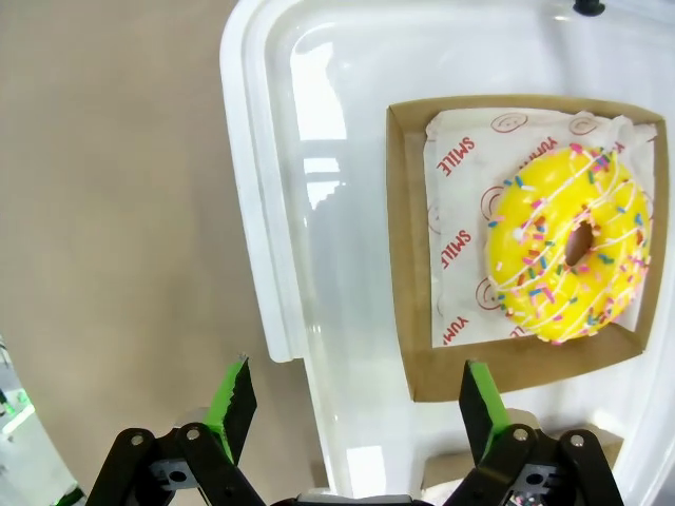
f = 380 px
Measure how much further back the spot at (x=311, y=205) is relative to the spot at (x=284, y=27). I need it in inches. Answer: roughly 1.4 in
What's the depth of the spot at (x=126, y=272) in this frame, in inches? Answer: roughly 7.6 in
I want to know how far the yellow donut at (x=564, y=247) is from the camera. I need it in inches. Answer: roughly 5.8 in
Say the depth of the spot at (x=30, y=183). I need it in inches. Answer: roughly 7.0 in
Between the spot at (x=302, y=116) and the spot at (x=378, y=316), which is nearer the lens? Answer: the spot at (x=302, y=116)
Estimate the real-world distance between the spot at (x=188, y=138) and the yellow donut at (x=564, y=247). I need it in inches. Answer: roughly 7.2 in
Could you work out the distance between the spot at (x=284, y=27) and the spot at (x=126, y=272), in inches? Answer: roughly 6.0 in
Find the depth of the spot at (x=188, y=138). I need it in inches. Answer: roughly 6.8 in
